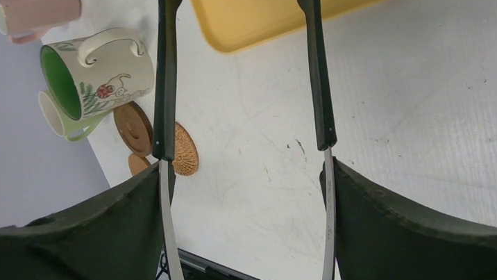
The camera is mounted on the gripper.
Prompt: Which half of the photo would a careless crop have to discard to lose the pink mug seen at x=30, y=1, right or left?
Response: Left.

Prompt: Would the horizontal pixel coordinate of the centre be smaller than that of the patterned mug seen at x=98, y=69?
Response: No.

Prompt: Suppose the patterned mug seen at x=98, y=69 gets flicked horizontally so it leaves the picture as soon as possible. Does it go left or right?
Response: Left.

